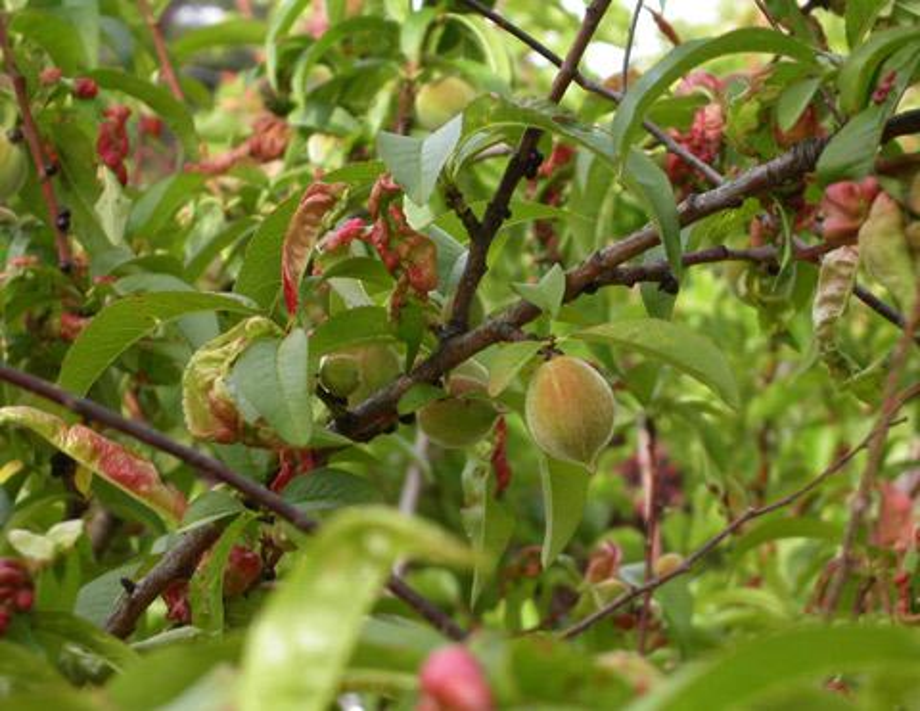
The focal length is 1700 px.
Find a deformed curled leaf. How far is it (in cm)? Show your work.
Location: (307, 234)
Edges: (288, 311), (326, 183)
Apparent span = √((326 − 288)² + (311 − 183)²) = 134 px
Actual span ≈ 4.9 cm
Distance from the camera = focal length × actual span ÷ apparent span = 1700 × 4.9 ÷ 134 = 62.2 cm
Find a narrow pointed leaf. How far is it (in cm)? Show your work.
Location: (671, 351)
Edges: (572, 334), (736, 382)
Apparent span = √((736 − 572)² + (382 − 334)²) = 171 px
Actual span ≈ 6.1 cm
Distance from the camera = focal length × actual span ÷ apparent span = 1700 × 6.1 ÷ 171 = 60.6 cm
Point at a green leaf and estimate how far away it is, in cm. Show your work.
Location: (690, 62)
Edges: (614, 115), (781, 33)
Apparent span = √((781 − 614)² + (115 − 33)²) = 186 px
Actual span ≈ 6.5 cm
Distance from the camera = focal length × actual span ÷ apparent span = 1700 × 6.5 ÷ 186 = 59.4 cm
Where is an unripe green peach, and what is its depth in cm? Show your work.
Location: (570, 411)
Edges: (556, 357), (587, 466)
Apparent span = √((587 − 556)² + (466 − 357)²) = 113 px
Actual span ≈ 4.2 cm
Distance from the camera = focal length × actual span ÷ apparent span = 1700 × 4.2 ÷ 113 = 63.2 cm
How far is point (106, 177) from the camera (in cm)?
82.5
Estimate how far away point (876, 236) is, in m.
0.57
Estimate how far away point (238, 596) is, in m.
0.67
